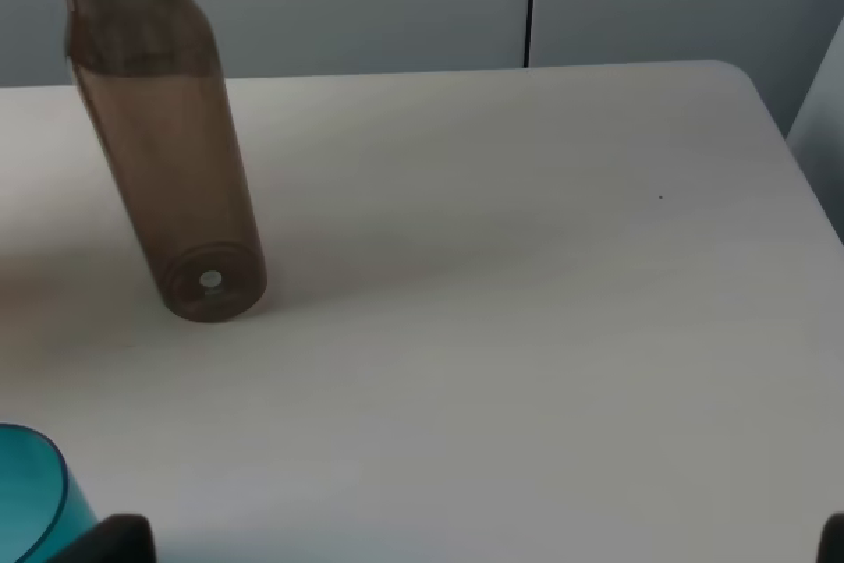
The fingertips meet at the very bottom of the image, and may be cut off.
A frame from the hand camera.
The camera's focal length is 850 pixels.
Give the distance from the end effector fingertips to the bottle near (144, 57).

29.7 cm.

